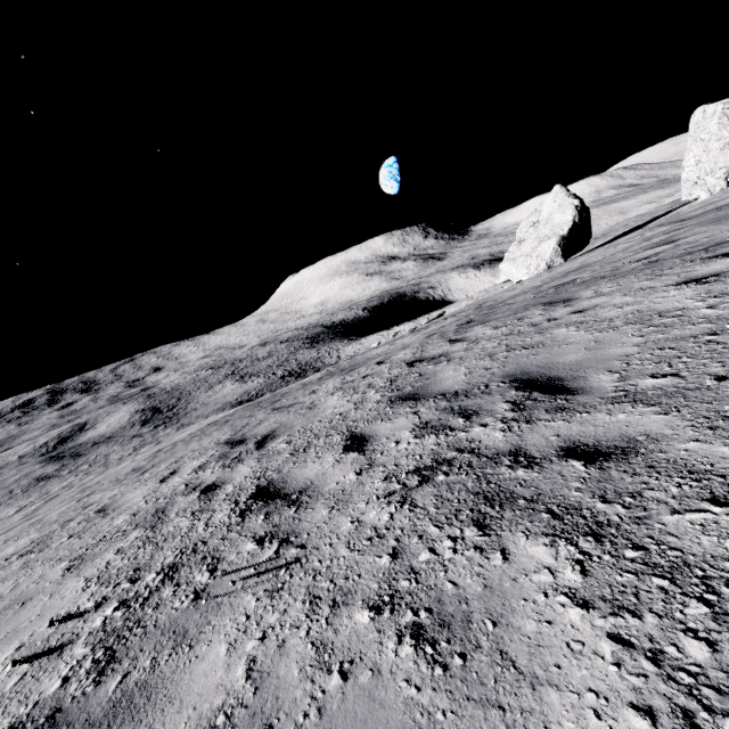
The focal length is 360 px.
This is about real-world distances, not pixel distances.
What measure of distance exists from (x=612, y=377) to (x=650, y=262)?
5942 mm

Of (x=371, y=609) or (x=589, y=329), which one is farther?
(x=589, y=329)

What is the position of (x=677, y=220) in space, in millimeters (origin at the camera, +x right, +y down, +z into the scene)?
(10816, -4985, 12609)

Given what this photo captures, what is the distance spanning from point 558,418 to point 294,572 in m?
2.14

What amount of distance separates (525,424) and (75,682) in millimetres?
3243

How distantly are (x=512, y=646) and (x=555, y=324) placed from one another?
507 cm

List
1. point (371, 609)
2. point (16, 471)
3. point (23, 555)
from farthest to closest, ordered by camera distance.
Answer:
point (16, 471), point (23, 555), point (371, 609)

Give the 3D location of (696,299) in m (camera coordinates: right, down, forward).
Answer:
(3.70, -0.73, 4.06)

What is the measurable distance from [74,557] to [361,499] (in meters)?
3.65

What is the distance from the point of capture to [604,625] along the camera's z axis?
1262mm

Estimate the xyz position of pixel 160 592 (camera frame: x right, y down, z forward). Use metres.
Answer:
(-1.44, 1.60, 2.56)

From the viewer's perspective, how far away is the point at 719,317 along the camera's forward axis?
3.37m

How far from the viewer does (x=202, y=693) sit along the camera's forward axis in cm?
163

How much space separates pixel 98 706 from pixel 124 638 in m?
0.47

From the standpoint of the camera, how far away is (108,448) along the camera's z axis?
54031mm

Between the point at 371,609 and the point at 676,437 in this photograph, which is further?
the point at 676,437

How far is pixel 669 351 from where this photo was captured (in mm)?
3100

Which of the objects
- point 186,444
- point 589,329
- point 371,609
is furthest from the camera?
point 186,444

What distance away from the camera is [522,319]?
669cm

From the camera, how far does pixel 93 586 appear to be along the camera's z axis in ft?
10.1

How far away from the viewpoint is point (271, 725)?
4.51ft

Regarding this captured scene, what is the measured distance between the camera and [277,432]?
236 inches
